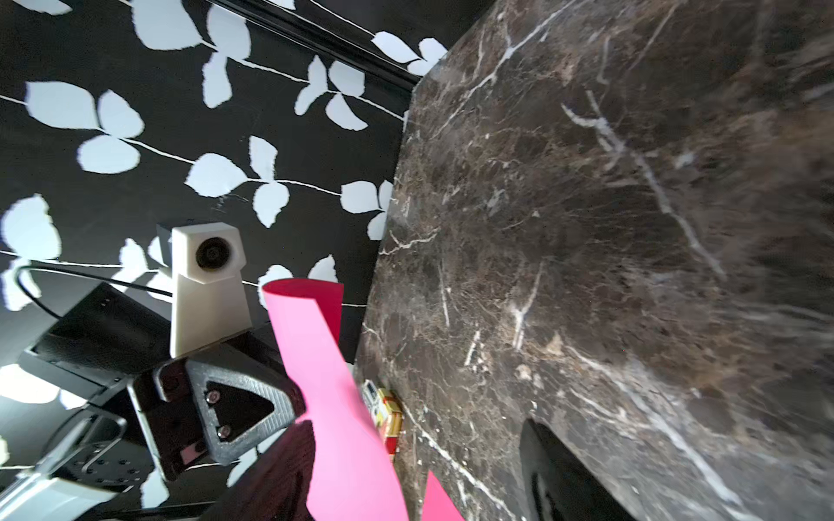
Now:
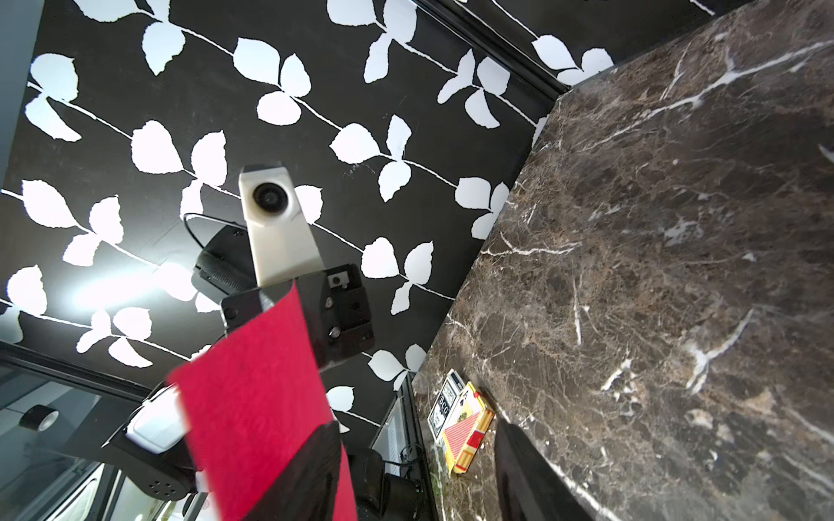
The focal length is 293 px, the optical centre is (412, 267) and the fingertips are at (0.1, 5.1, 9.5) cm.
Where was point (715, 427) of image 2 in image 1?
[532, 378]
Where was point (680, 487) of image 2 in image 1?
[518, 442]
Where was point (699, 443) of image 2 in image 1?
[525, 396]
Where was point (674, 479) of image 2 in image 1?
[514, 436]
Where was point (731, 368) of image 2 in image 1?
[535, 320]
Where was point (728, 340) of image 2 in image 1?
[532, 294]
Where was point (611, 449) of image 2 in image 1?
[476, 421]
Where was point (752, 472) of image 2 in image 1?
[556, 412]
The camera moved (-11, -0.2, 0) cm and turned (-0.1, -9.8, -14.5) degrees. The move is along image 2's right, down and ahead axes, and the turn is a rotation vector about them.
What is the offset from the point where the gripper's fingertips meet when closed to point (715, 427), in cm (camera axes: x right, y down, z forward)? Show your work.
Match in image 1: (532, 378)
Lens distortion: small
Without the rotation = (532, 378) rotated by (0.1, 9.8, 14.5) degrees = (559, 422)
Shift in x = 559 - 715 = -156 px
Pixels from centre = 559 - 412 = 147 px
Depth = (focal length × move right - pixels from centre × move ahead) / shift = (293 × (-11) - 147 × 0) / (-156) = (-3223 - 0) / (-156) = -3223 / (-156) = 20.7 cm
Right of the camera ≈ 21.5 cm
Down from the camera ≈ 10.6 cm
Offset = (right, down, depth) - fingertips = (21.5, 10.6, 20.7) - (0.1, 5.1, 9.5) = (21.4, 5.5, 11.2) cm
Would closing now pinch that exact spot? no
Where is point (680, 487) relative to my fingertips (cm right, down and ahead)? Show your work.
Match in image 1: (518, 442)
Lens distortion: small
Without the rotation = (518, 442) rotated by (0.1, 9.8, 14.5) degrees = (526, 482)
Shift in x = 526 - 680 = -154 px
Pixels from centre = 526 - 412 = 114 px
Depth = (focal length × move right - pixels from centre × move ahead) / shift = (293 × (-11) - 114 × 0) / (-154) = (-3223 - 0) / (-154) = -3223 / (-154) = 20.9 cm
Right of the camera ≈ 19.2 cm
Down from the camera ≈ 14.7 cm
Offset = (right, down, depth) - fingertips = (19.2, 14.7, 20.9) - (0.1, 5.1, 9.5) = (19.1, 9.6, 11.4) cm
Would closing now pinch that exact spot? no
